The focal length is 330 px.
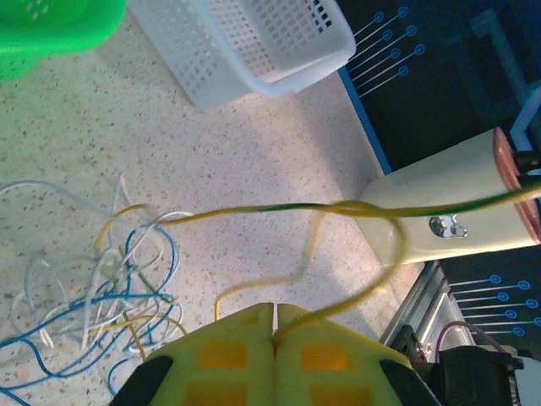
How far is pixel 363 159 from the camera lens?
1.910 feet

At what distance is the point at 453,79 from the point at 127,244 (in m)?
0.581

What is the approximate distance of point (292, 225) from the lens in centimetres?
40.3

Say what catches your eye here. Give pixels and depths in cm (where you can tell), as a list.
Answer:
- yellow cable [252,209]
- tabletop [254,135]: 40.5 cm

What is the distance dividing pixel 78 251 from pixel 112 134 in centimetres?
10.4

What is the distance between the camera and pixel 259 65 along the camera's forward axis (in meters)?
0.446

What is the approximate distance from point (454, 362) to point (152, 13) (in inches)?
18.45

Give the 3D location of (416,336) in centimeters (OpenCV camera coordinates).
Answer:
(22.5, 20.6, 50.4)

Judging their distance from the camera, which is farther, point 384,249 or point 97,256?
point 384,249

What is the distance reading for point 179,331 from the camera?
0.269 meters

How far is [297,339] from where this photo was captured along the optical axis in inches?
2.79

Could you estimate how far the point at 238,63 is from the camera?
0.256m

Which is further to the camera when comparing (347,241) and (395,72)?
(395,72)

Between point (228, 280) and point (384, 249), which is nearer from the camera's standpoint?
point (228, 280)

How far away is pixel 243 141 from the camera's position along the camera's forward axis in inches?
15.25

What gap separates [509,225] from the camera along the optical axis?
382 millimetres

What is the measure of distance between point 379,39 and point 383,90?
0.094 meters

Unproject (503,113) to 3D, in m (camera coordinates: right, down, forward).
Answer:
(0.383, -0.146, 0.535)
